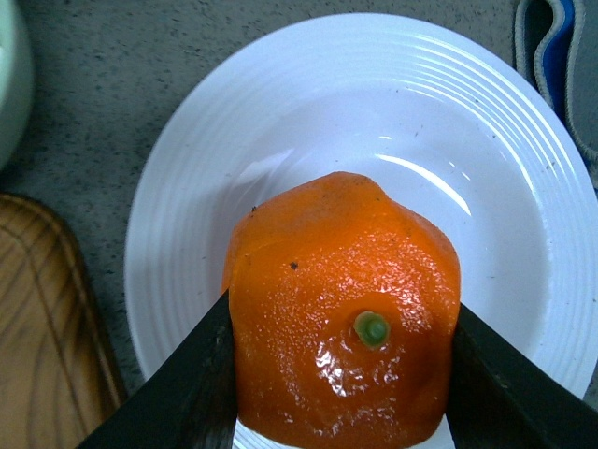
What is the depth value of the spot at pixel x=365, y=55? Answer in a sentence.
Answer: The depth at the spot at pixel x=365, y=55 is 162 mm.
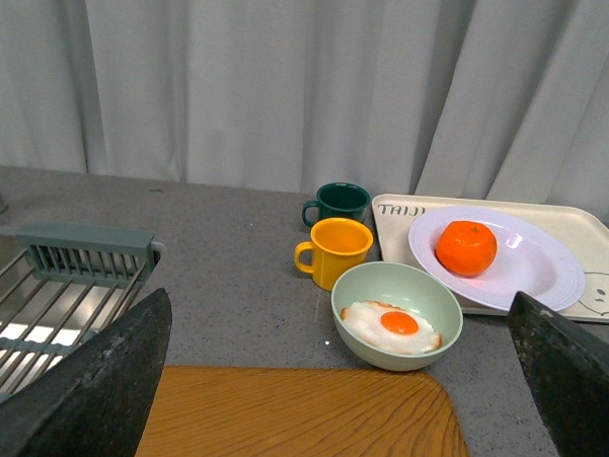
What is the depth value of the spot at pixel x=155, y=381? Answer in a sentence.
Answer: The depth at the spot at pixel x=155, y=381 is 90 mm.
